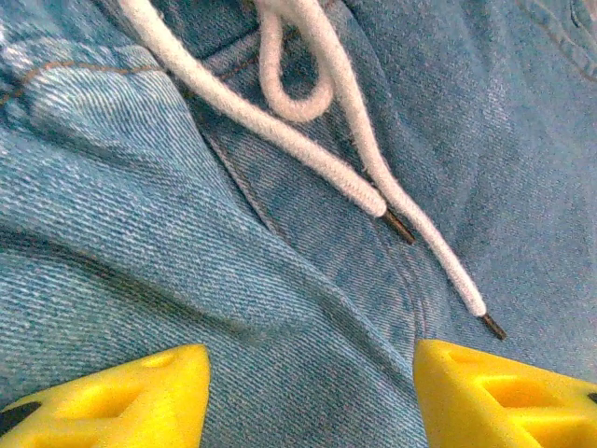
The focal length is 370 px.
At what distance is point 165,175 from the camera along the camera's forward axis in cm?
8.2

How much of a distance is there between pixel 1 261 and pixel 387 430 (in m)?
0.110

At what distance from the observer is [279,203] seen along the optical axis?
117mm

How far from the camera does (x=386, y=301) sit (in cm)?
13.5

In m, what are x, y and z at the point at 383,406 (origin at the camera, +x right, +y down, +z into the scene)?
(0.025, 0.056, 0.112)

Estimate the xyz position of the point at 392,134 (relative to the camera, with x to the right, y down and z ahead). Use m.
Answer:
(0.033, -0.033, 0.134)

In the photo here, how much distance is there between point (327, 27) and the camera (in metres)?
0.102

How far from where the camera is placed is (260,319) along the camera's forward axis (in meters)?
0.093

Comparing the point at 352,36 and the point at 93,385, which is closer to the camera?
the point at 93,385

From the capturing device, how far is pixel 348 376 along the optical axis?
111 millimetres

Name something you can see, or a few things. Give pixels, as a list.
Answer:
- white drawstring [308,159]

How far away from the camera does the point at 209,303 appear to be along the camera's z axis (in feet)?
0.279

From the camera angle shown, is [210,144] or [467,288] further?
[467,288]

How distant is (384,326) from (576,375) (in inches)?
6.15

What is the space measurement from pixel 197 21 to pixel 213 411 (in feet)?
0.342

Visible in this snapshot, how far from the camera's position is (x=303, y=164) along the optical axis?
0.392 ft

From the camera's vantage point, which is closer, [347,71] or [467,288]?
[347,71]

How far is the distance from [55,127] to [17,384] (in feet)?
0.164
